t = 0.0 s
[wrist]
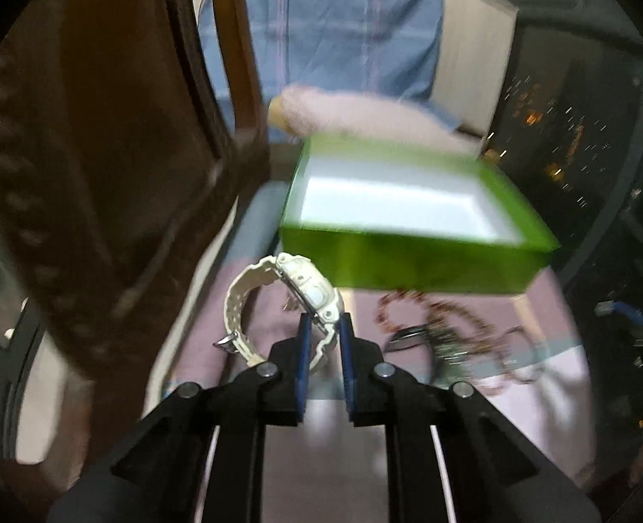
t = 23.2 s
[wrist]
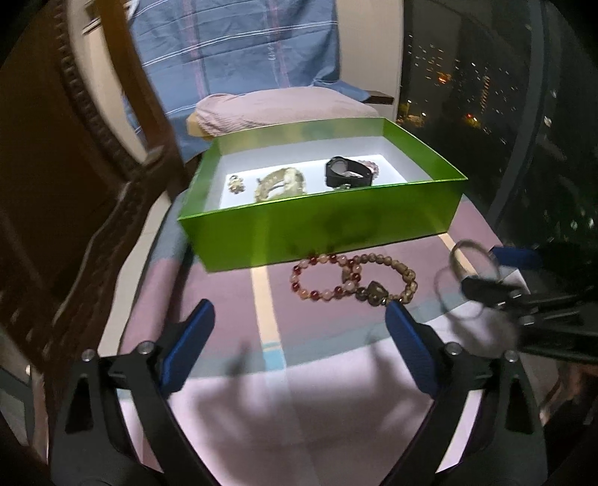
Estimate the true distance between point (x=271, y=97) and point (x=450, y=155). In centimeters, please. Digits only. 81
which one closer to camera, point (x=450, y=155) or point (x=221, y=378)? point (x=221, y=378)
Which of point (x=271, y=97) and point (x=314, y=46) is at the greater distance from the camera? point (x=314, y=46)
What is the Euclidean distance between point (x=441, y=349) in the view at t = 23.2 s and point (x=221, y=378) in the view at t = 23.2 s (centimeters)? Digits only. 15
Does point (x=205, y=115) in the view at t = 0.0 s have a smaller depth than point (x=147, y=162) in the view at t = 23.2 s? yes
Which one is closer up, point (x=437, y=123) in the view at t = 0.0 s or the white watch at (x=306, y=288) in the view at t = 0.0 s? white watch at (x=306, y=288) in the view at t = 0.0 s
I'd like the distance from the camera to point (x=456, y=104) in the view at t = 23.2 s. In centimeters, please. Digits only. 66
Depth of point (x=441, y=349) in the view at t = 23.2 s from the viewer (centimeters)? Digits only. 6
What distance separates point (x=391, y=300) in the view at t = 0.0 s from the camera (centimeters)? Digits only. 22
